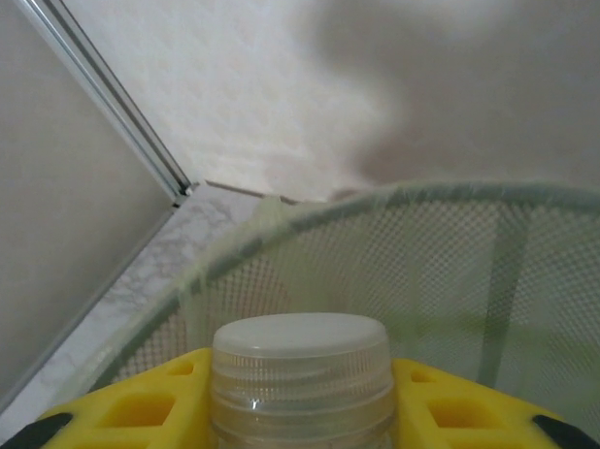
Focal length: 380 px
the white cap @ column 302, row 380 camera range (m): 0.069
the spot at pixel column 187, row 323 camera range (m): 0.163
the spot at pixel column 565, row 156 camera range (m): 0.312
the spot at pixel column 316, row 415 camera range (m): 0.068
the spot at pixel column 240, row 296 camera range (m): 0.172
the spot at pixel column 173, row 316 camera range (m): 0.159
